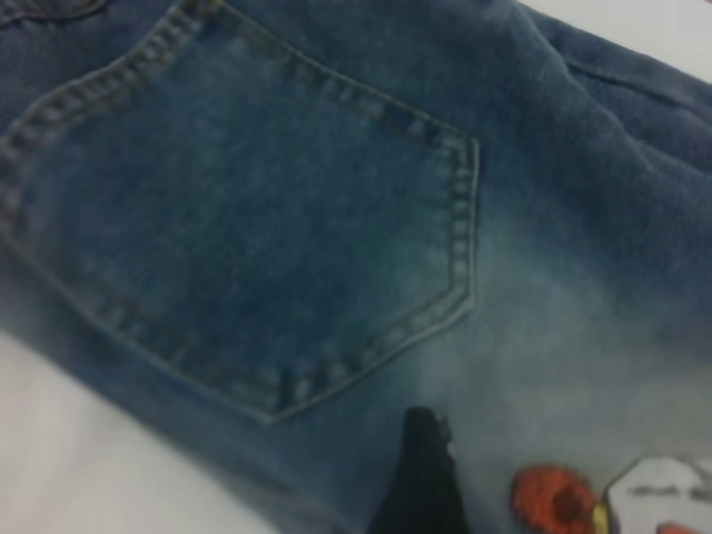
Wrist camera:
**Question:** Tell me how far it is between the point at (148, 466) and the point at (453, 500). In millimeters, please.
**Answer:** 145

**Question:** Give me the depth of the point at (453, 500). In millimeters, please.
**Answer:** 91

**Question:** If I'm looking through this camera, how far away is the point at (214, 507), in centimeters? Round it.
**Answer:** 21

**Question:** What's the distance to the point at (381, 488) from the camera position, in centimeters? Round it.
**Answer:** 20

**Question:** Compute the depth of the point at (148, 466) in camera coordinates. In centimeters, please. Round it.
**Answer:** 21

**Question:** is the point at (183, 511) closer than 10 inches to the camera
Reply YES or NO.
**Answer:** YES

